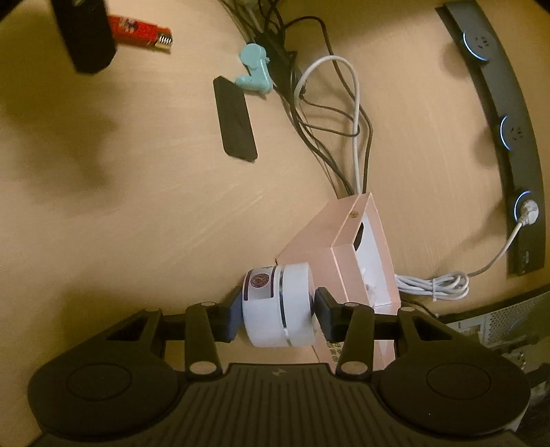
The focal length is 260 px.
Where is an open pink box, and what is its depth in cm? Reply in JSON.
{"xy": [327, 254], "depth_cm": 19.6}
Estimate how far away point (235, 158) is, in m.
0.205
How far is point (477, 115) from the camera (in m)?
0.282
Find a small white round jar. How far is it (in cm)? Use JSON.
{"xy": [278, 306], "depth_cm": 13.0}
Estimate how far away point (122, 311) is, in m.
0.099
